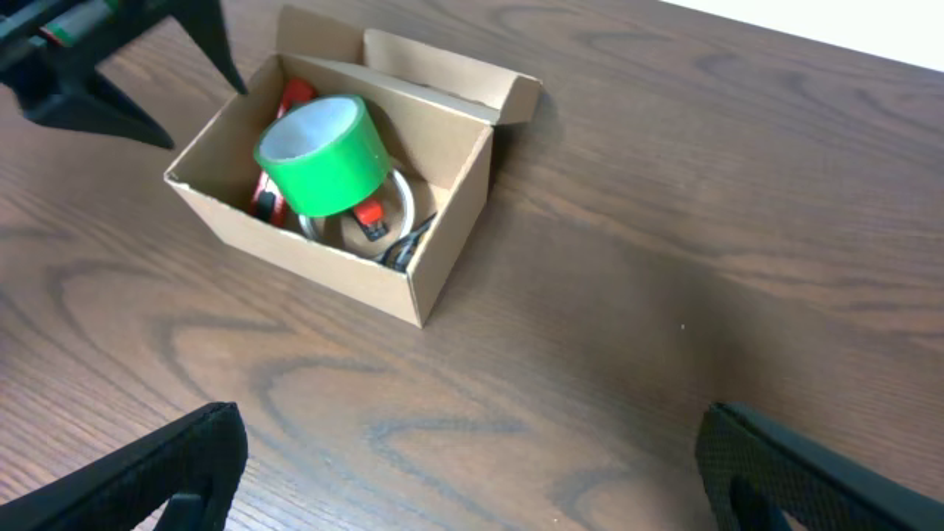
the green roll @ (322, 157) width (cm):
8.1
